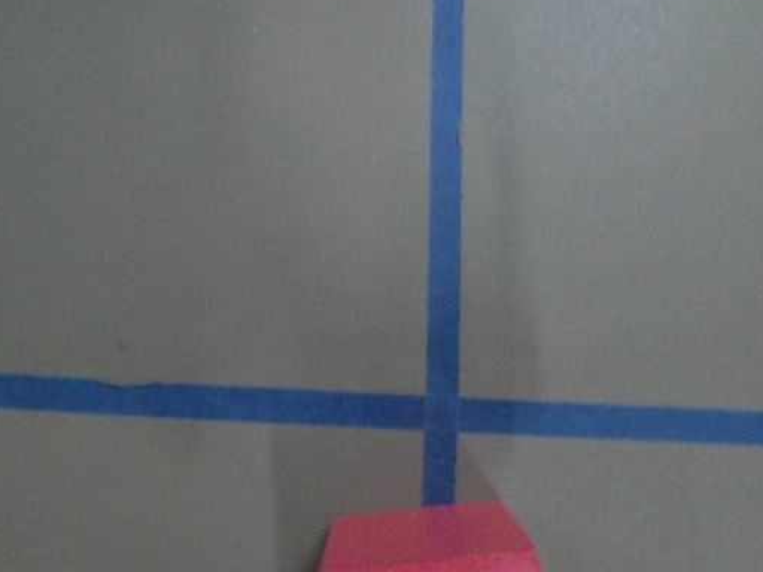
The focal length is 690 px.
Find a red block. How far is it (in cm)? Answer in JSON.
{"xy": [480, 548], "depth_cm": 16.4}
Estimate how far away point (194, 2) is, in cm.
22.5
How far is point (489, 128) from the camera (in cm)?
22.0
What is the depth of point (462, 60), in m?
0.224
